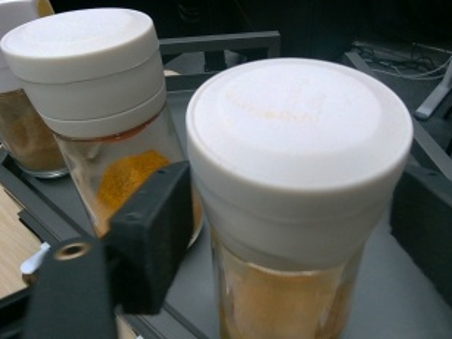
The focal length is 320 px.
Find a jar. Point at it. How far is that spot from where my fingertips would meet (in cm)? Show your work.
Where the fingertips would meet: at (288, 181), depth: about 11.2 cm
Jar: at (83, 55), depth: about 9.9 cm
Ahead = object depth - fingertip depth = 9.9 - 11.2 = -1.3 cm
Right of the fingertips: about -6.5 cm
Down from the fingertips: about -4.0 cm
Total distance = sqrt(ahead^2 + right^2 + down^2) = sqrt((-1.3)^2 + (-6.5)^2 + (-4.0)^2) = 7.7 cm
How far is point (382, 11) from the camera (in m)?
1.833
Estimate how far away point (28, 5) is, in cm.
16.2
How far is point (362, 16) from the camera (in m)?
1.914
